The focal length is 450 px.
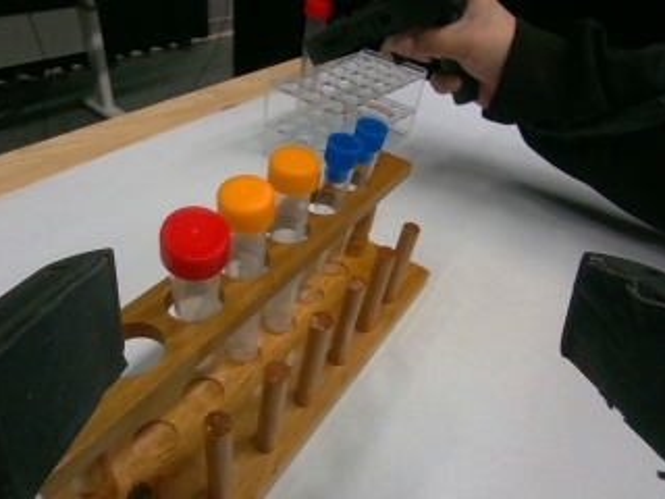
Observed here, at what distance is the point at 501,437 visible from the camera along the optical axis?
0.241m

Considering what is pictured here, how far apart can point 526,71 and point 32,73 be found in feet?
7.255

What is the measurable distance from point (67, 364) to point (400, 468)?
0.190 metres

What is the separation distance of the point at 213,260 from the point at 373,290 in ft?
0.412

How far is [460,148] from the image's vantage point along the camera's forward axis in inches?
19.69

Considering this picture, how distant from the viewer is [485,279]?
1.108 feet

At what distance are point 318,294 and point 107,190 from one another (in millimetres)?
206

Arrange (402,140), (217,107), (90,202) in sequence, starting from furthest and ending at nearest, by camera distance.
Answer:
(217,107) → (402,140) → (90,202)

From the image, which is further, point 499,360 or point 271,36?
point 271,36

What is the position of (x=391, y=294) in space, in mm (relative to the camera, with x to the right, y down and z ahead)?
(35, 27, 278)

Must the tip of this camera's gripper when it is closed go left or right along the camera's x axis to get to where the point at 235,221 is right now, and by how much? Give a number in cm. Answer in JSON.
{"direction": "left", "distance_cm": 3.5}

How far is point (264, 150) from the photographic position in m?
0.435

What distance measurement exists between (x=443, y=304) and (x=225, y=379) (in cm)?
15.8

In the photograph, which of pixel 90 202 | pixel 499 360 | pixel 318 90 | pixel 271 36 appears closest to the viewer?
pixel 499 360

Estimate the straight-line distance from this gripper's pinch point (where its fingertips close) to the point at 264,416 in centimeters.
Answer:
9.4

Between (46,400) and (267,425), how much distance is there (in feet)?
0.429

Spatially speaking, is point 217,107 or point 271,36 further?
point 271,36

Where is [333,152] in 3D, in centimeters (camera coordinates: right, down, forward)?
(0.0, -4.3, 20.3)

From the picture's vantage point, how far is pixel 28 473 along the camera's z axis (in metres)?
0.060

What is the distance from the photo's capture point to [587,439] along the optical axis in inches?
9.77

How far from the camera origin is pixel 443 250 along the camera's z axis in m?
0.357

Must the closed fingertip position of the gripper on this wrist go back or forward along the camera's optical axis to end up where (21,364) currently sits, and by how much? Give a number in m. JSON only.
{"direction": "back", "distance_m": 0.056}

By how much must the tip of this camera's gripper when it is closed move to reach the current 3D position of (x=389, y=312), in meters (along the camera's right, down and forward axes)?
(0.033, 0.031, 0.165)

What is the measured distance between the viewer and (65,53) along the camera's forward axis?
157.7 centimetres

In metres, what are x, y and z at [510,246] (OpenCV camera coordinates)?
(0.142, -0.003, 0.374)

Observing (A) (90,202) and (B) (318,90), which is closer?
(A) (90,202)

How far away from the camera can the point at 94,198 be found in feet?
1.134
